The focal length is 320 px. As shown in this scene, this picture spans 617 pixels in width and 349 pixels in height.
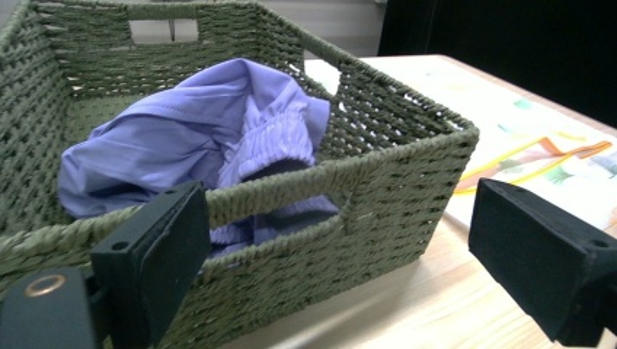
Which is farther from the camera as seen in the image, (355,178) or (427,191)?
(427,191)

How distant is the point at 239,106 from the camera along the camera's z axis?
21.7 centimetres

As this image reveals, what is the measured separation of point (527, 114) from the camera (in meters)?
0.524

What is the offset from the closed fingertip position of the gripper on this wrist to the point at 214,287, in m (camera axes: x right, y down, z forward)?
(-0.057, 0.049, 0.045)

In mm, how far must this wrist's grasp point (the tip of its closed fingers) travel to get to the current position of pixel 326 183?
33

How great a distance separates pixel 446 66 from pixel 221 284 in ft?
2.242

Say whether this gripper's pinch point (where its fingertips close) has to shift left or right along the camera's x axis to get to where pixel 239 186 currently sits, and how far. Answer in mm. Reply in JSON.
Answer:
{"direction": "left", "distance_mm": 37}

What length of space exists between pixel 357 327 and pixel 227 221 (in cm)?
13.5

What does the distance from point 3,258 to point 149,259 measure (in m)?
0.066

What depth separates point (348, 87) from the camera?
28.9 cm

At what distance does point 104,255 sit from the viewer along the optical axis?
0.060 m

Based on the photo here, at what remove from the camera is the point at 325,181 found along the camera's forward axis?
14.4 cm

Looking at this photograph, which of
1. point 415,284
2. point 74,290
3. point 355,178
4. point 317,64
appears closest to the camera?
point 74,290

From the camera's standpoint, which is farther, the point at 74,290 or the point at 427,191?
the point at 427,191

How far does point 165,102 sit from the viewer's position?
0.638 feet

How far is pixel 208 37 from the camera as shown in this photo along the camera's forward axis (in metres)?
0.429

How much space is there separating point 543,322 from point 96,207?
250mm

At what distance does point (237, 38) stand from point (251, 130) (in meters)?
0.308

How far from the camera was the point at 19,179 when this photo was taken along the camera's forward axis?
19.6 cm

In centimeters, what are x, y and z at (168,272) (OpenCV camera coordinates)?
(-3.2, 2.3, 7.3)

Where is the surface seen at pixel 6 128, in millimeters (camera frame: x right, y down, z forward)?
(-188, -29, 195)

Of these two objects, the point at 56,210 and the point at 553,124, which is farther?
the point at 553,124

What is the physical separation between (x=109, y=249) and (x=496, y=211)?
3.65 inches

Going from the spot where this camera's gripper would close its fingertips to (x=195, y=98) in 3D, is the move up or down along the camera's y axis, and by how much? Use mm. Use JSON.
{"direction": "up", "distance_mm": 56}

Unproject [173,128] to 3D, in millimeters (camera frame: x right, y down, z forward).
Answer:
(-87, -30, 203)

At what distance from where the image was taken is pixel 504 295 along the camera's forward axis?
24.3 centimetres

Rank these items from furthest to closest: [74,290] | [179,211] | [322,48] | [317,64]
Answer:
[317,64], [322,48], [179,211], [74,290]
